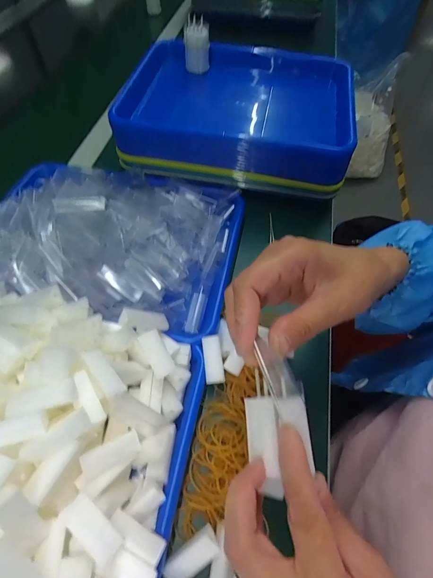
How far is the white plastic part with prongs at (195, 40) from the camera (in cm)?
52.8
